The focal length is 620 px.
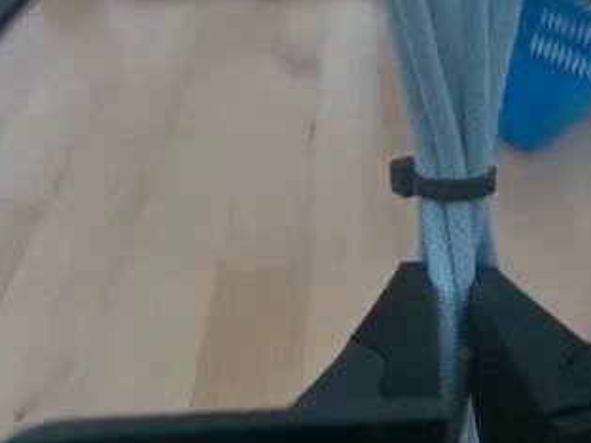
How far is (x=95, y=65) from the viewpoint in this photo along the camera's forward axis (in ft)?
1.54

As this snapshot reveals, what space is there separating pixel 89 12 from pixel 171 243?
0.919 ft

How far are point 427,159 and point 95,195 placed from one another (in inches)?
11.79

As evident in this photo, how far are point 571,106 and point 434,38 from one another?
1.171 ft

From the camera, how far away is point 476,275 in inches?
3.73

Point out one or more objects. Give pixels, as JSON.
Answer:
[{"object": "pale bundled cable", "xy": [446, 35]}]

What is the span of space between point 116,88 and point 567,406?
430 millimetres

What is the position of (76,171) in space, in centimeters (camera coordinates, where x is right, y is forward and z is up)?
(-12.3, 38.1, 2.9)

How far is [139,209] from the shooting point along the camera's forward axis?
35.9 cm

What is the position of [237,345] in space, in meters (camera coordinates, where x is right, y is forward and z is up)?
(-0.025, 0.292, -0.056)

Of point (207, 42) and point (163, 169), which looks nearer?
point (163, 169)

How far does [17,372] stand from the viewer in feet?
0.93

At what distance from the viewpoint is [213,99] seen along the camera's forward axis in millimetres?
442

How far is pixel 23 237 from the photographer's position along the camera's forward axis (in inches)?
13.41

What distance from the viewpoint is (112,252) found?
0.33 meters

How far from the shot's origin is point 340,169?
15.33 inches

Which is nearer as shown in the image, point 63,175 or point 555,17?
point 63,175

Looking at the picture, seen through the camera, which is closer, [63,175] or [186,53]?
[63,175]
